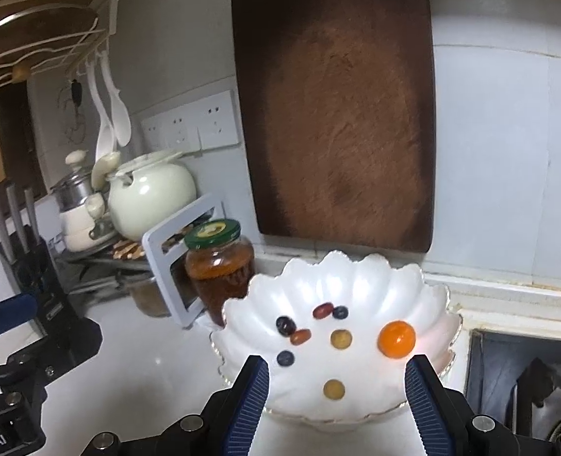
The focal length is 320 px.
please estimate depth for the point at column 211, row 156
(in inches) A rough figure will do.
22
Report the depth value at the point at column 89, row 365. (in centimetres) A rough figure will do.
43
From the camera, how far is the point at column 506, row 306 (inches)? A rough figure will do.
14
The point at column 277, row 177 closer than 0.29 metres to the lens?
nope
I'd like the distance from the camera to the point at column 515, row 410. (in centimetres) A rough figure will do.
21
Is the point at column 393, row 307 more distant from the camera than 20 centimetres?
yep
